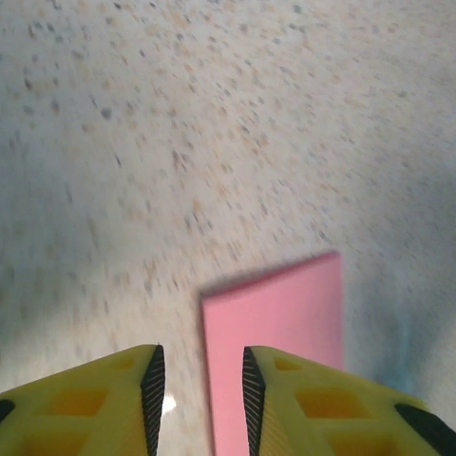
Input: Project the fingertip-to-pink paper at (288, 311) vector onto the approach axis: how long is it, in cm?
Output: 6.8 centimeters
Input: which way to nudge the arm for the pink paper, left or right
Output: right
